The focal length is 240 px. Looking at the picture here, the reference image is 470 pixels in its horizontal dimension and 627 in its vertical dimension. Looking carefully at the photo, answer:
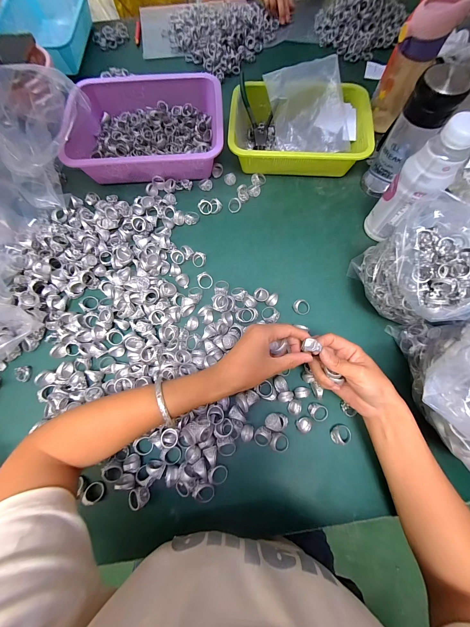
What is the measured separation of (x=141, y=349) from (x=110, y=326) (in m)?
0.080

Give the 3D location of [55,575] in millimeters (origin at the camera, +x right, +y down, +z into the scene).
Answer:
(-133, 193, 177)

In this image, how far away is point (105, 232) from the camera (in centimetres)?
45.8

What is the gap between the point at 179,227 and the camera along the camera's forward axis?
0.476 m

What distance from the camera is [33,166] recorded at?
39.1 centimetres

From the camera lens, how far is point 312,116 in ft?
1.536

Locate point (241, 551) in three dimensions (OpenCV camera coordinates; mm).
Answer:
(7, 227, 229)

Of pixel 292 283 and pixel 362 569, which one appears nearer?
pixel 292 283

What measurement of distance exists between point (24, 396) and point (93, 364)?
124mm

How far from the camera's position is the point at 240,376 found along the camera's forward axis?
0.268 metres

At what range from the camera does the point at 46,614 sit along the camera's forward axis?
0.160m

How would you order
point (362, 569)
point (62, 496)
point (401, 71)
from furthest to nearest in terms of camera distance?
point (362, 569) > point (401, 71) > point (62, 496)

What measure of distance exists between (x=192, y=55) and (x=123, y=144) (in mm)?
356

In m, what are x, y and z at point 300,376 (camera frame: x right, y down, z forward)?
(0.105, 0.100, 0.384)

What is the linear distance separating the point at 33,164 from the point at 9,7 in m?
0.527

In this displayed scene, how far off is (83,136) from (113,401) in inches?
22.25

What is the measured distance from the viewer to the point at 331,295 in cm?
43.3

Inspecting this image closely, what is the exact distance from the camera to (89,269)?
16.71 inches

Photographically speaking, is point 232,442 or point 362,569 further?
point 362,569

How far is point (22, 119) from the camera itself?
37.9 centimetres

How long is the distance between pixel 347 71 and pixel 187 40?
0.408 m

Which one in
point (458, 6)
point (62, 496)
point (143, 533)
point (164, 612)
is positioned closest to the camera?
point (164, 612)

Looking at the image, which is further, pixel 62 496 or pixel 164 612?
pixel 62 496
